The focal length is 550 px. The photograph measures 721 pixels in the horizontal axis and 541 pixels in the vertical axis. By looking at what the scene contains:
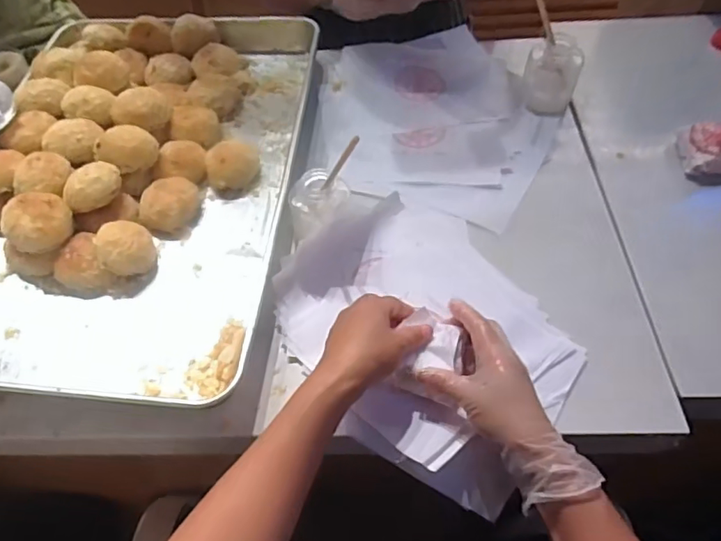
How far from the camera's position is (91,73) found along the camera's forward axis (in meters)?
0.69

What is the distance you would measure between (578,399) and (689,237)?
26.9cm

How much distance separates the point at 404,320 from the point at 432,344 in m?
0.03

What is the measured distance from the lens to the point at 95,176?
57.5 cm

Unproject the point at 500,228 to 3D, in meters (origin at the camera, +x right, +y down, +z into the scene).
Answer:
(0.152, -0.044, 0.626)

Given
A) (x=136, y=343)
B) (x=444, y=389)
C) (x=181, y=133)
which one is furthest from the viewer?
(x=181, y=133)

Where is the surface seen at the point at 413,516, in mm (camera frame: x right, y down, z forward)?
(64, 307, 671)

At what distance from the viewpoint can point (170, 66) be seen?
75.2 centimetres

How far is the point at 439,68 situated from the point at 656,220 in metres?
0.34

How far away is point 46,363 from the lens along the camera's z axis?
20.20 inches

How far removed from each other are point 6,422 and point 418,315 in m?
0.41

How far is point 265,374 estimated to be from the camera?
51.7 centimetres

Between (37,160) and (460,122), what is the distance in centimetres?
50.5

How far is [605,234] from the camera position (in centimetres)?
61.2

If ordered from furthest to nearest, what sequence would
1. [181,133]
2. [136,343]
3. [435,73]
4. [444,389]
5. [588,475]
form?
[435,73] → [181,133] → [136,343] → [444,389] → [588,475]

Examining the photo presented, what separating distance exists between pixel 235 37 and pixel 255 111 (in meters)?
0.17

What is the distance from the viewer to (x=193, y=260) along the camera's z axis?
23.52 inches

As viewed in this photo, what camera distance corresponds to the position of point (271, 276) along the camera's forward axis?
54.1cm

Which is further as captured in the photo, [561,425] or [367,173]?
[367,173]

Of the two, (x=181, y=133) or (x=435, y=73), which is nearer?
(x=181, y=133)

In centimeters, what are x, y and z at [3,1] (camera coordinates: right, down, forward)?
(-65.4, -49.2, 97.8)

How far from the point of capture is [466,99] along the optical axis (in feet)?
2.43

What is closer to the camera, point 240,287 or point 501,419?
point 501,419
